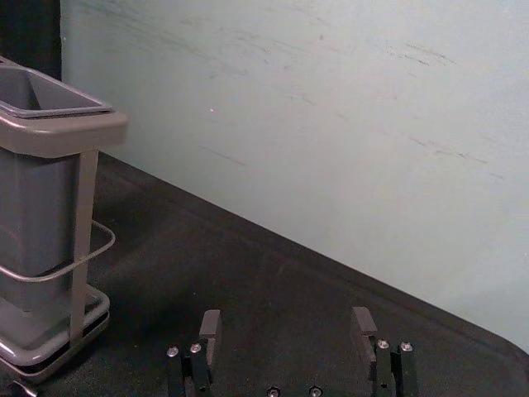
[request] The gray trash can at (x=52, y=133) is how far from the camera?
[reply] The estimated depth of the gray trash can at (x=52, y=133) from the camera is 13.0 cm.
